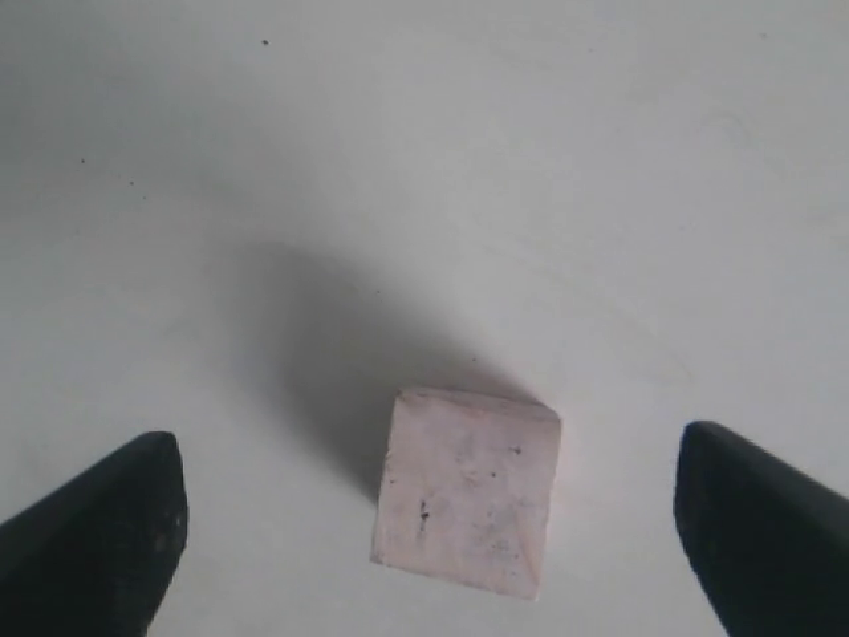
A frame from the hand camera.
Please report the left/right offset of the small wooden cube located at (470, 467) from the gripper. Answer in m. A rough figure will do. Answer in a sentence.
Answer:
The horizontal offset in the image from the tool tip to the small wooden cube located at (470, 467) is 0.01 m right.
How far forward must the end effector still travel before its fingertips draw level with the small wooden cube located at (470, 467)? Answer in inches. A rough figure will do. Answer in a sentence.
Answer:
In the pointing direction, the distance still to close between the jaws and the small wooden cube located at (470, 467) is 1 in.
